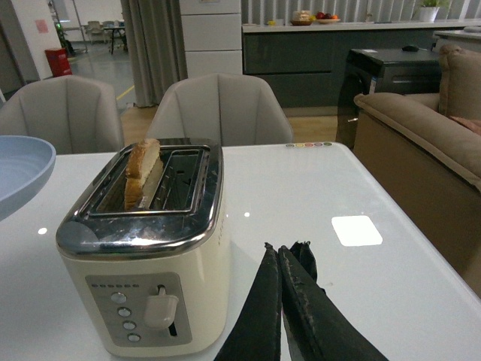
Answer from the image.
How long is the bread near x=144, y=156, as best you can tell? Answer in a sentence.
Measured end to end, the bread near x=144, y=156 is approximately 0.083 metres.
